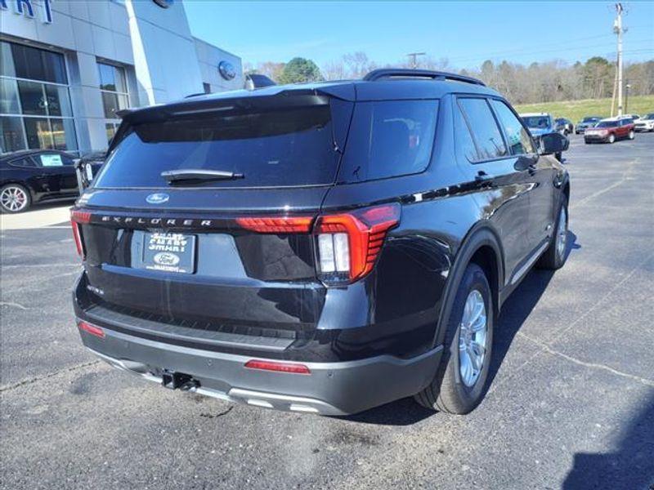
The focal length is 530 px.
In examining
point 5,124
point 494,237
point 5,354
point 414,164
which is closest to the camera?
point 414,164

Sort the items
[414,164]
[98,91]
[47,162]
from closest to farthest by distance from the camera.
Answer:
[414,164] < [47,162] < [98,91]

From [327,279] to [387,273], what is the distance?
0.90ft

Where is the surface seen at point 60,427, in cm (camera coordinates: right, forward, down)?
(-157, 314, 108)

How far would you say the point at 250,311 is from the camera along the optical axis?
2299 mm

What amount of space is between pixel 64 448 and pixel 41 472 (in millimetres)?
207

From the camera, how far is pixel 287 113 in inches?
95.8

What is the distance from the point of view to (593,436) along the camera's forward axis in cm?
278

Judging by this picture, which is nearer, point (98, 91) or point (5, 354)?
point (5, 354)

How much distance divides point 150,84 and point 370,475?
84.1 feet

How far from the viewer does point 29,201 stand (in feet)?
44.5

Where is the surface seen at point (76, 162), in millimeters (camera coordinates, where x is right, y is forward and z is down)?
(-6518, 13836, -2159)

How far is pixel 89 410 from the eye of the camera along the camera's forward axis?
3.31 metres

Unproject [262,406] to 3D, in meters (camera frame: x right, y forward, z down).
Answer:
(-0.29, 2.40, 0.73)

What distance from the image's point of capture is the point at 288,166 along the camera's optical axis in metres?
2.32

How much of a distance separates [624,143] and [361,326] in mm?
37929

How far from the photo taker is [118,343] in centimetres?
273

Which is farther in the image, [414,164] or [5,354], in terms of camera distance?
[5,354]

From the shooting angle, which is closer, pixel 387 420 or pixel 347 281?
pixel 347 281

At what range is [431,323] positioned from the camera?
2.53 metres

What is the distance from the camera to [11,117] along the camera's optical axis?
18.8 metres

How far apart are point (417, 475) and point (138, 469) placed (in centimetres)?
140

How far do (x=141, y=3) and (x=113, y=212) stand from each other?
85.2 ft
